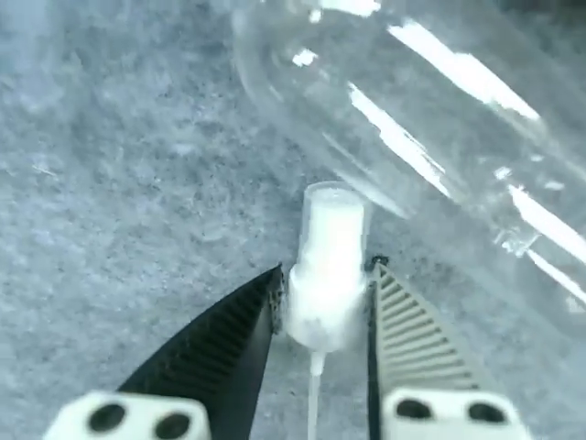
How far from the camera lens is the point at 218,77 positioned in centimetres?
10.4

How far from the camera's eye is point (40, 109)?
4.37 inches

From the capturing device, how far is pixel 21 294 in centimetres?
13.8

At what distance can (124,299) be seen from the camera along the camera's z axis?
0.136 meters

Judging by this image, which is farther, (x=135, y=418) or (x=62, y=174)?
(x=62, y=174)

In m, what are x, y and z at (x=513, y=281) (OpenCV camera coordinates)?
(0.066, 0.019, 0.124)

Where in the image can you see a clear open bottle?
(413, 128)

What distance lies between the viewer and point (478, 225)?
0.117 m

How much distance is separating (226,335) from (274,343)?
4.1 centimetres

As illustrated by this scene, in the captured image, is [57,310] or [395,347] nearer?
[395,347]

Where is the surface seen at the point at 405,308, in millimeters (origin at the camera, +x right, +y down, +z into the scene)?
(29, 23, 106)

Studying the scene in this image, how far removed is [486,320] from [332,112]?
8.2 centimetres

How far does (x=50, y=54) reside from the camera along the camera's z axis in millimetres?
105

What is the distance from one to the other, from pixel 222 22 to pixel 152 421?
0.284ft

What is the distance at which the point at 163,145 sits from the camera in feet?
0.371

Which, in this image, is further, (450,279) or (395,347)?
(450,279)

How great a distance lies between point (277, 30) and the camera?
0.099 m

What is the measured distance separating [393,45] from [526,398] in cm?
12.6
